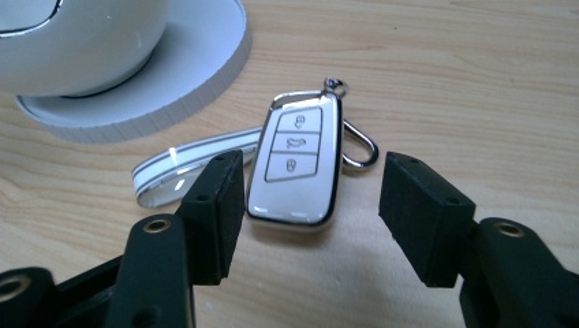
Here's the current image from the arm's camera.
Operator: Out of the spot at pixel <258, 41> and the spot at pixel <297, 237>, which one is the farther away?
Robot: Of the pair the spot at pixel <258, 41> and the spot at pixel <297, 237>, the one farther out is the spot at pixel <258, 41>.
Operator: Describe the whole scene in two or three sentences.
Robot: A white car key fob with silver trim and a strap lies on a light wood-grain tabletop. Two black gripper fingers reach in from the bottom on either side of it. At the upper left, part of a rounded white object sits on a pale round base.
Operator: How much deeper does the spot at pixel <444, 41> sit in the image than the spot at pixel <118, 220>? [centimetres]
Robot: Along the optical axis, the spot at pixel <444, 41> lies beyond the spot at pixel <118, 220> by 4.9 centimetres.
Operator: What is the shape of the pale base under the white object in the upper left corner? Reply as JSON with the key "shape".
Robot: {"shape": "round"}
Operator: How far into the scene is the key fob at <294, 167>, counting from the camera? [centimetres]
Robot: The key fob at <294, 167> has a depth from the camera of 13.1 centimetres.
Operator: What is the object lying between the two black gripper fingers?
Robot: A car key fob
